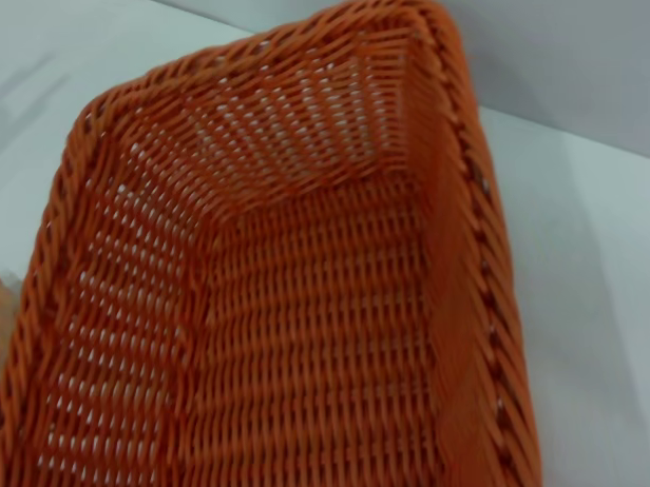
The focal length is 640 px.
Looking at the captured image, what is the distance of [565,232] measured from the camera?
337mm

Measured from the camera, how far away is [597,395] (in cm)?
28.8

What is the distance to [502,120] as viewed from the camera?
1.266 ft

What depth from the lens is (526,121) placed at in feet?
1.245

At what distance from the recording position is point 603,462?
0.897 ft

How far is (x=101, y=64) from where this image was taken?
58.1cm

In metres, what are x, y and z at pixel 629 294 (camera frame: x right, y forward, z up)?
(0.146, 0.307, -0.025)

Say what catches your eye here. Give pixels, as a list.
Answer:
- empty orange basket [309, 338]

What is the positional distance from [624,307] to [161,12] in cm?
48.1

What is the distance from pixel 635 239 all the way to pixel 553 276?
44 millimetres

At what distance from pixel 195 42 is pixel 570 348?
15.93 inches

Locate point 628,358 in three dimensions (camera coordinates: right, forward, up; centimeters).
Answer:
(13.8, 29.1, -5.3)

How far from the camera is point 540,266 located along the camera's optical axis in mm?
334

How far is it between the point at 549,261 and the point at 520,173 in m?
0.059

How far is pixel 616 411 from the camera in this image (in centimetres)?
28.1
